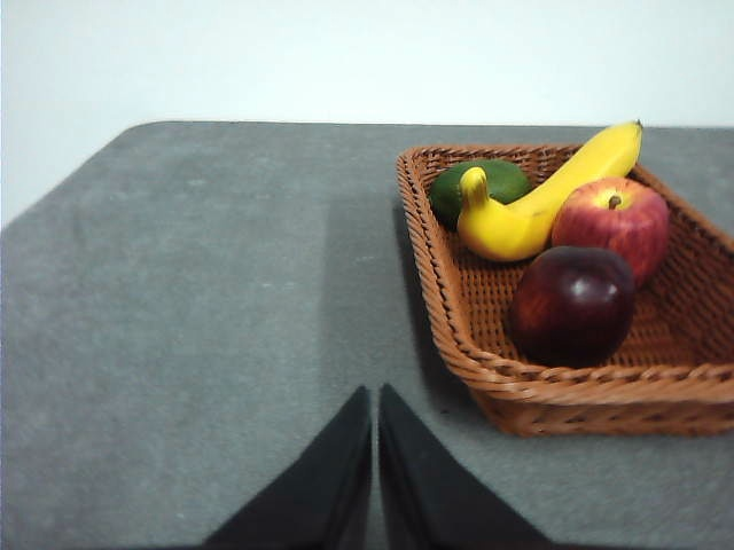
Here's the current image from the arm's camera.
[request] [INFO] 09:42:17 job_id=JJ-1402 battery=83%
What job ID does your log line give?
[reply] JJ-1402
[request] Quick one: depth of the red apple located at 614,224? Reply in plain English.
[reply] The distance between the lens and the red apple located at 614,224 is 0.313 m.
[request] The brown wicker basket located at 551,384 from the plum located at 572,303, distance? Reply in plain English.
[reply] Straight-line distance, the brown wicker basket located at 551,384 to the plum located at 572,303: 0.061 m.
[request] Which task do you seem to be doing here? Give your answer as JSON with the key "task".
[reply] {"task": "picking fruit from a basket or placing fruit in it"}
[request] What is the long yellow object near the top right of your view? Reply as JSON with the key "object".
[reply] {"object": "banana"}
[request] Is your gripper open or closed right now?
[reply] Closed
